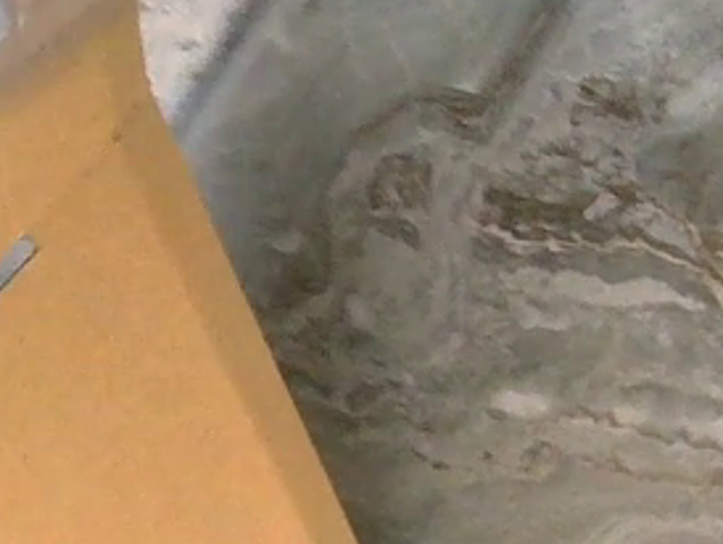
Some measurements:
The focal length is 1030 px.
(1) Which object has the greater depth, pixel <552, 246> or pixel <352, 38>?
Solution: Pixel <352, 38> is farther.
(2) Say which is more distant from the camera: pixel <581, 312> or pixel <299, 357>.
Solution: That's pixel <299, 357>.
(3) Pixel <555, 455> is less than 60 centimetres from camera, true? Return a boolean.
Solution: true
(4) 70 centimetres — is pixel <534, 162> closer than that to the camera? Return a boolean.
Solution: true
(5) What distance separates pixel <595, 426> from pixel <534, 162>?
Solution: Straight line: 11.4 centimetres.
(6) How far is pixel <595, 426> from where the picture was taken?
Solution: That's 44.0 centimetres.
